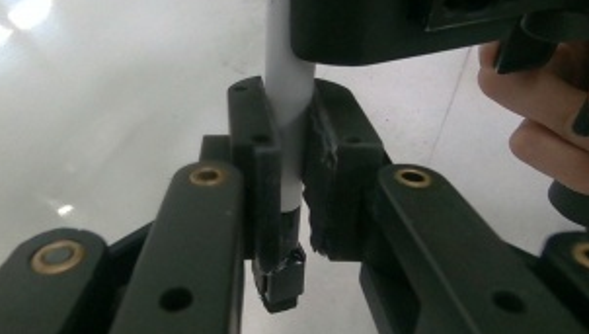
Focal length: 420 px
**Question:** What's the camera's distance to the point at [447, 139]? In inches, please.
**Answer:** 12.3 inches.

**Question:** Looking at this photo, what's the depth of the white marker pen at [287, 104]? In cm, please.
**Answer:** 10.1 centimeters.

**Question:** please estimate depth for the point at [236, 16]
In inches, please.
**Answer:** 9.0 inches.

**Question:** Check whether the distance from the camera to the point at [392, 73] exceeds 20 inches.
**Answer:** No.

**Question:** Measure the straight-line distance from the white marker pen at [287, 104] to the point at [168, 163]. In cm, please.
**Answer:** 10.2 centimeters.

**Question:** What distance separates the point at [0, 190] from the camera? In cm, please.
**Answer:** 13.4 centimeters.

